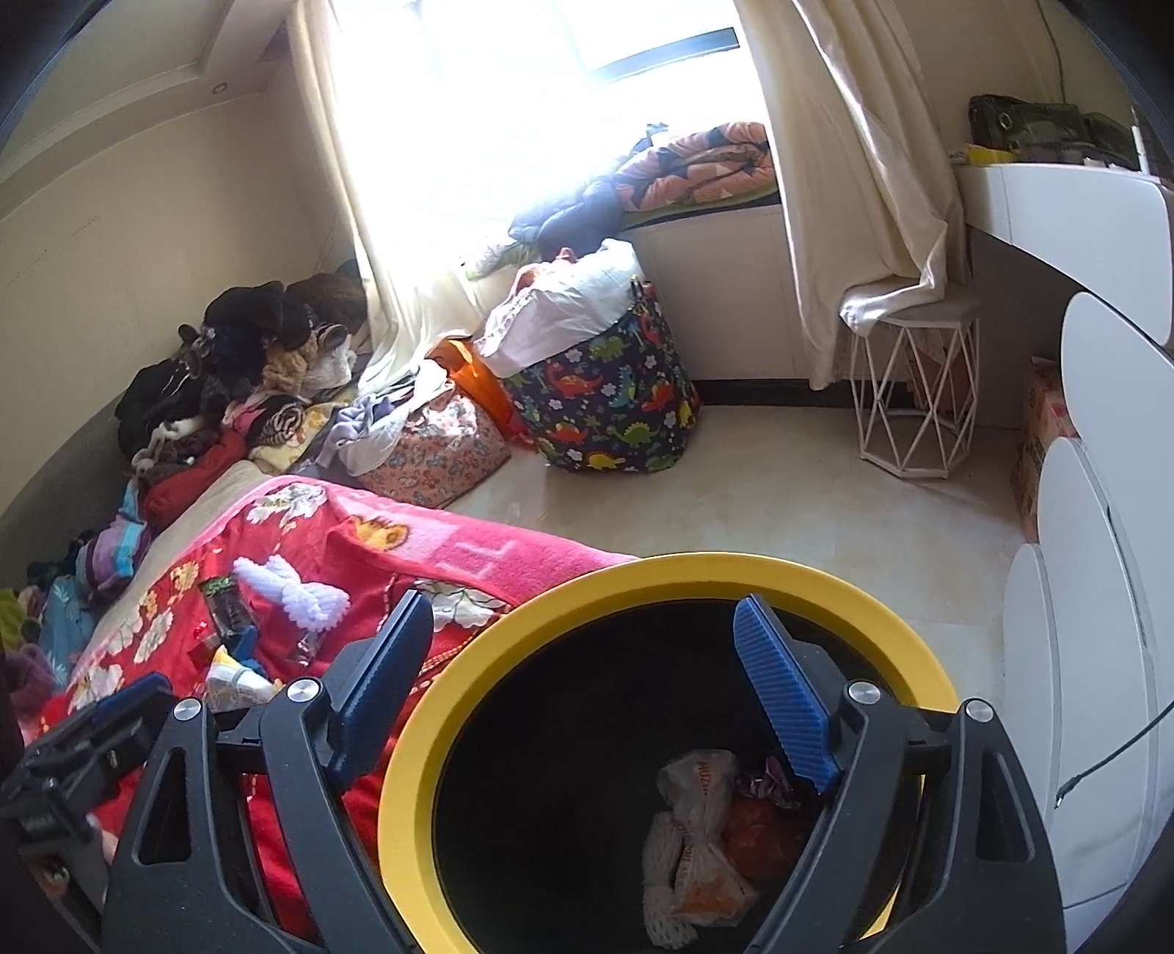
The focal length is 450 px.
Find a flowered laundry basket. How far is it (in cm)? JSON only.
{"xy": [617, 402], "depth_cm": 117.2}
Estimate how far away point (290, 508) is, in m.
0.593
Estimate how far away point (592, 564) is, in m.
0.371
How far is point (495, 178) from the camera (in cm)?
158.6
